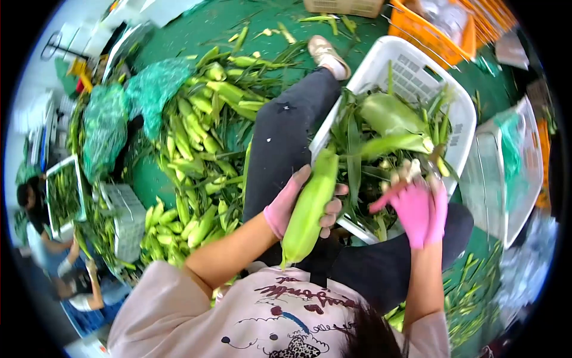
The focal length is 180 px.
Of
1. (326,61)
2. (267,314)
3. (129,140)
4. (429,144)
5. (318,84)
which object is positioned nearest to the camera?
(267,314)

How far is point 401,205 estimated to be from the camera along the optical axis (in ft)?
0.938

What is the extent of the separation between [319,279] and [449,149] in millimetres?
600

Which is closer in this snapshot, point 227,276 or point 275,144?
point 227,276

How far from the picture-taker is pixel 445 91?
1.336ft

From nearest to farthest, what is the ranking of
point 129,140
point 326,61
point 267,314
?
point 267,314
point 326,61
point 129,140

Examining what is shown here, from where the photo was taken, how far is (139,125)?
896 mm

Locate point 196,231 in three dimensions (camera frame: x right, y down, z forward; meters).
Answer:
(-0.377, 0.242, 0.709)

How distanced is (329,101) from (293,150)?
11.72 inches

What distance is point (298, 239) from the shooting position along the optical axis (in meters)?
0.270

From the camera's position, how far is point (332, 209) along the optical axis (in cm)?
27.6

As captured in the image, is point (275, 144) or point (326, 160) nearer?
point (326, 160)

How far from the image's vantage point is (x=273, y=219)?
0.319 meters

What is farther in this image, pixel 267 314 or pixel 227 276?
pixel 227 276

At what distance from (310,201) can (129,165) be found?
4.293ft

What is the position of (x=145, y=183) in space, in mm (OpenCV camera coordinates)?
(-868, 47, 915)

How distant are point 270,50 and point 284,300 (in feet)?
3.172

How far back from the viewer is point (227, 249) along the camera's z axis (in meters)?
0.310

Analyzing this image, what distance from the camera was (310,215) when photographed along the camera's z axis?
10.75 inches

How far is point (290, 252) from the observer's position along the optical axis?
0.887 feet

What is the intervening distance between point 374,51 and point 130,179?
1.499 m

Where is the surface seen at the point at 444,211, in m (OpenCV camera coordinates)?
(0.265, 0.059, 0.209)

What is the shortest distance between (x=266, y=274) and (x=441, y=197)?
32.1 cm
